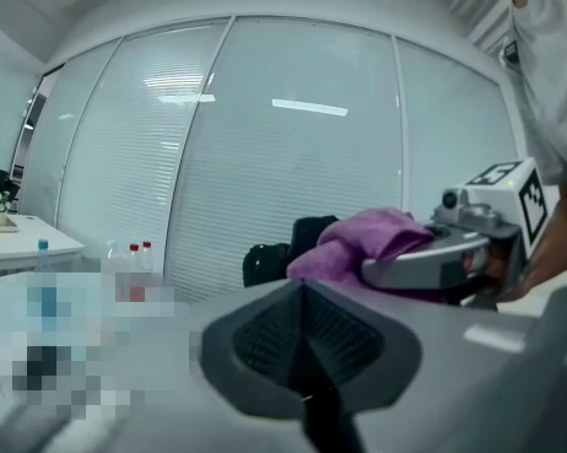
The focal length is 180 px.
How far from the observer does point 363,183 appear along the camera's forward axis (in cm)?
81.1

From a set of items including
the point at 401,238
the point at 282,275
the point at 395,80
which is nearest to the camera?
the point at 401,238

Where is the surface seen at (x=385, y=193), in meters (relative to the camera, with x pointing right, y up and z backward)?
(0.498, 0.148, -0.810)

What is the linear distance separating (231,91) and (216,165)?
42.6 cm

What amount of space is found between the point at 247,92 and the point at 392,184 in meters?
0.895

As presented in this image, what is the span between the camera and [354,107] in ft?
2.591

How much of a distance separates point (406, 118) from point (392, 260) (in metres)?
1.074

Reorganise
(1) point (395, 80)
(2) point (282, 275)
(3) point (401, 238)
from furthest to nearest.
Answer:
(1) point (395, 80)
(2) point (282, 275)
(3) point (401, 238)

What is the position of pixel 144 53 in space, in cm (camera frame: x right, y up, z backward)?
(-107.2, 120.7, -80.4)

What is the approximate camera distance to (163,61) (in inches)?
31.71

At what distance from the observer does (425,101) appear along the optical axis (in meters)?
0.768

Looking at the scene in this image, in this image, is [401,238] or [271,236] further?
[271,236]

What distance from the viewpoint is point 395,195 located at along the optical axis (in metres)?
0.809

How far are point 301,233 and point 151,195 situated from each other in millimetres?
801

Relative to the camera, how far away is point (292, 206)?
827 millimetres

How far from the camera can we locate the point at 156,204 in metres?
0.839

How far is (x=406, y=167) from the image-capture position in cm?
79.2

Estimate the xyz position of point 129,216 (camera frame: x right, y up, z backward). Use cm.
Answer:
(-83.0, 2.0, -84.6)

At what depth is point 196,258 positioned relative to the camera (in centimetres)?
85.6

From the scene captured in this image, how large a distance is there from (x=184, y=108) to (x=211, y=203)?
565mm

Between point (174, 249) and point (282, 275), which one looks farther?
point (174, 249)

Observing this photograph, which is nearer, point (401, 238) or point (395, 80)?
point (401, 238)

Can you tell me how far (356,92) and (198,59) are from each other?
996 mm
